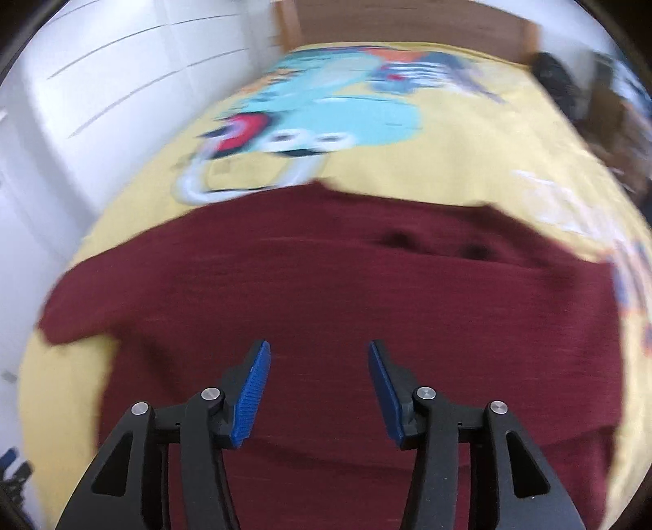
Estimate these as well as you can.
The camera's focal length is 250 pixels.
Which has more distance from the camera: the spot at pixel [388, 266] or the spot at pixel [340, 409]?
the spot at pixel [388, 266]
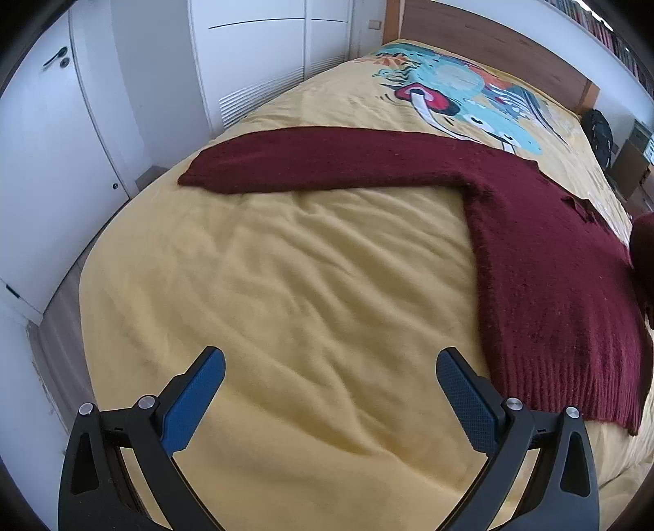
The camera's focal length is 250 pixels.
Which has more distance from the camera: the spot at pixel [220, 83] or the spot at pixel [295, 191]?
the spot at pixel [220, 83]
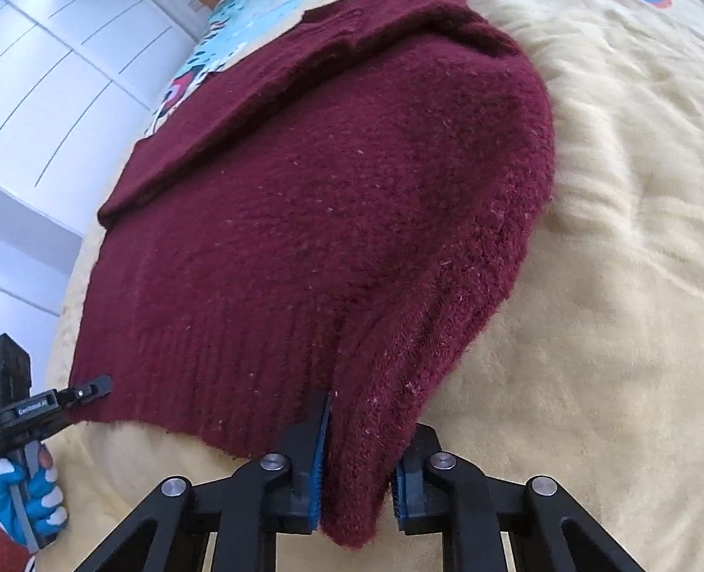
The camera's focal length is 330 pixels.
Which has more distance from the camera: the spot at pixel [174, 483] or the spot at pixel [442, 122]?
the spot at pixel [442, 122]
